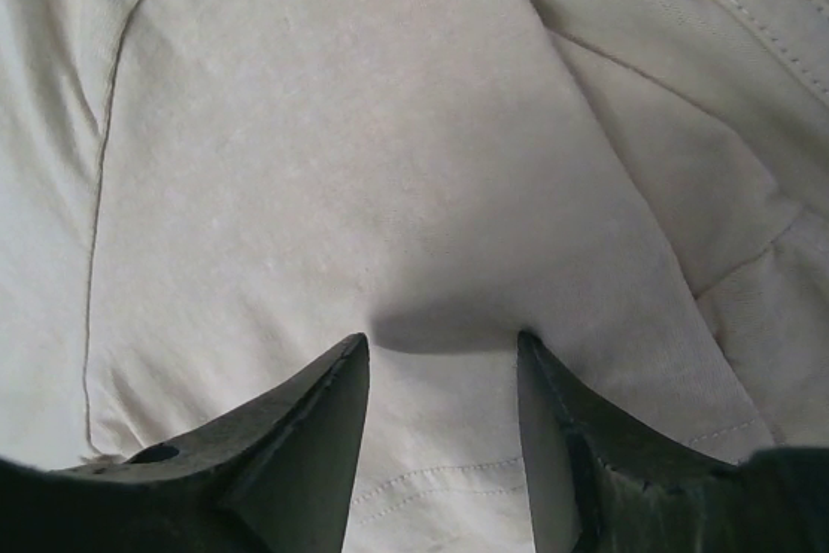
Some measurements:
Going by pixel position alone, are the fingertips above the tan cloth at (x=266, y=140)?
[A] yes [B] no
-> B
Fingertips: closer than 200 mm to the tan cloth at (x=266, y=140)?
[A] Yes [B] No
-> A
